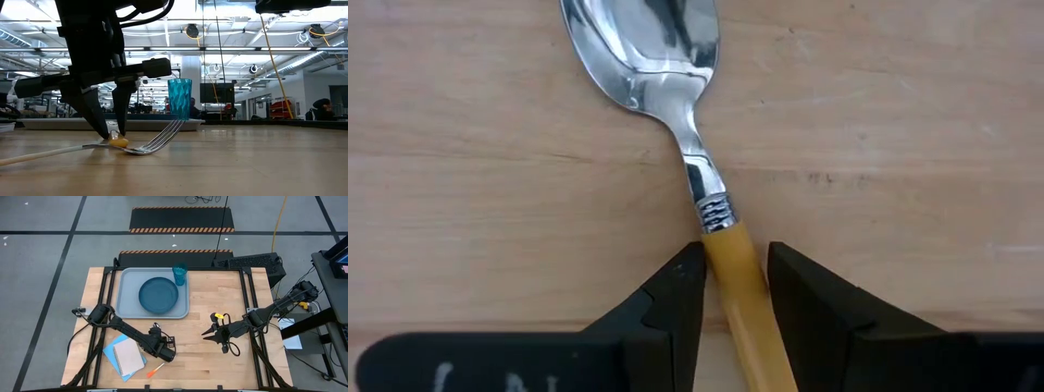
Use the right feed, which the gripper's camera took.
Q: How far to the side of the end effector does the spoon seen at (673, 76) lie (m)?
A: 0.017 m left
